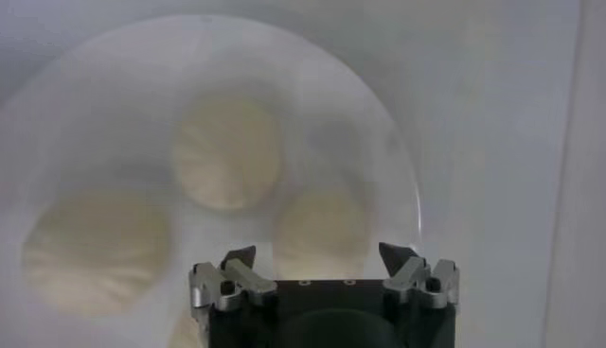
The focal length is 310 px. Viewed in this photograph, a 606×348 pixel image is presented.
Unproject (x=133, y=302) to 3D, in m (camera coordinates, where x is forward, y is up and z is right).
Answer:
(0.196, -0.077, -0.109)

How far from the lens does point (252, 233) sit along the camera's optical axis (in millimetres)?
243

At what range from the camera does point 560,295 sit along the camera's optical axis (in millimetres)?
344

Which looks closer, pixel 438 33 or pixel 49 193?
pixel 49 193

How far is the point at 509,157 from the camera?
1.052ft

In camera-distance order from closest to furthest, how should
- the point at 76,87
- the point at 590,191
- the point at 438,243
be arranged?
the point at 76,87, the point at 438,243, the point at 590,191

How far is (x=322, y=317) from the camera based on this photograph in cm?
13.8

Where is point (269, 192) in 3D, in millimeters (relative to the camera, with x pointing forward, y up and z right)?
(245, -10, -28)

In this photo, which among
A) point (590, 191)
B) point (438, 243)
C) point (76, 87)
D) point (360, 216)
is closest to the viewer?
point (76, 87)

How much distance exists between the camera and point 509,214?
0.324m

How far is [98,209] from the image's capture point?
20.6cm

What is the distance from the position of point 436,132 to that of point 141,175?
0.253 metres

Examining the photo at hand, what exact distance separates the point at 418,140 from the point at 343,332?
20.8cm

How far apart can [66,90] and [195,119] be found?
0.077m

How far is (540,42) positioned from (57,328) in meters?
0.494

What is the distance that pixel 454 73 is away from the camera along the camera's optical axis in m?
0.297

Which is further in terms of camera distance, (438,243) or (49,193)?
(438,243)

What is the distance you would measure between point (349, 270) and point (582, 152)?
299 mm

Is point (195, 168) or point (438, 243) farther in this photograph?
point (438, 243)

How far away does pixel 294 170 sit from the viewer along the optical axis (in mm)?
249

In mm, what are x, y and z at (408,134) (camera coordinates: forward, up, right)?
(285, 41, 94)

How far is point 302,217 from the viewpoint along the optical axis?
0.253 metres

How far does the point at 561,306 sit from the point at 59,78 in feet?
1.659
